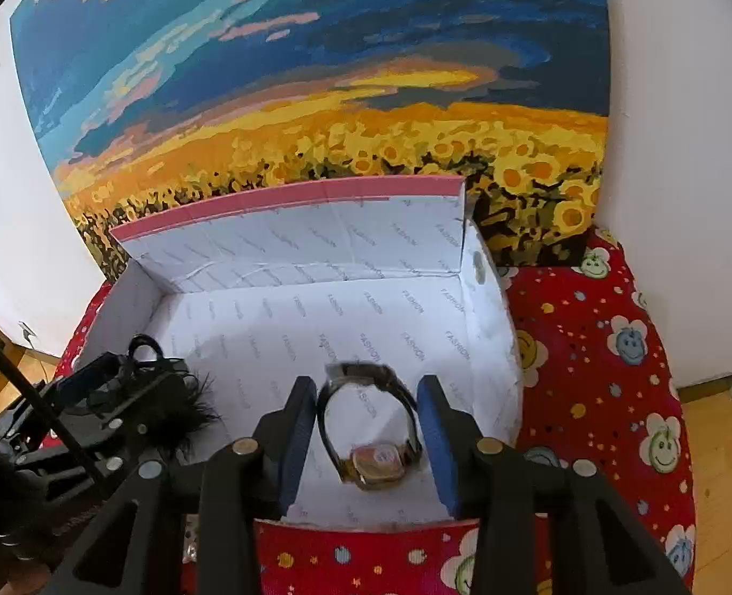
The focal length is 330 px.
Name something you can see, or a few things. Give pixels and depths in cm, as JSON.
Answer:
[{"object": "wristwatch", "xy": [374, 428], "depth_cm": 16.6}]

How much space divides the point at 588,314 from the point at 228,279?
0.274m

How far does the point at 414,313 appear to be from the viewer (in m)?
0.211

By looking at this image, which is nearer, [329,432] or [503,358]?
[503,358]

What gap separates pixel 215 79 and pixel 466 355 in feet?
0.757

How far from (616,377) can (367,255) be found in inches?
7.16

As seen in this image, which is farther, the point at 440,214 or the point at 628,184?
the point at 628,184

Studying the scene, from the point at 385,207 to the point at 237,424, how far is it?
0.155 metres

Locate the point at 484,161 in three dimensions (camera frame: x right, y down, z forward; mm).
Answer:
(71, -82, 178)

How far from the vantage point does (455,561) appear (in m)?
0.113

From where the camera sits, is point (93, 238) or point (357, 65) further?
point (93, 238)

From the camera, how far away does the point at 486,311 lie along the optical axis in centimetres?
17.0

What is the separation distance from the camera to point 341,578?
116 millimetres

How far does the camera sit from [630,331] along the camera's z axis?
0.554 ft

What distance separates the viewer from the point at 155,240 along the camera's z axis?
21.9cm

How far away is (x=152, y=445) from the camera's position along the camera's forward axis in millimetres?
158

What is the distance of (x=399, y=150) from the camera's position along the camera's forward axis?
0.182m

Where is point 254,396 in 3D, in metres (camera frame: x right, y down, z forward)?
(-0.070, 0.061, 0.190)
